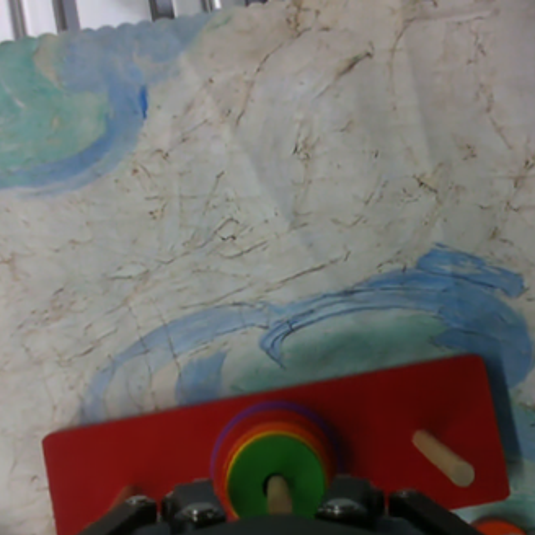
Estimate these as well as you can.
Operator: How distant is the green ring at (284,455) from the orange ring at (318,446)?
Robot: 1.8 centimeters
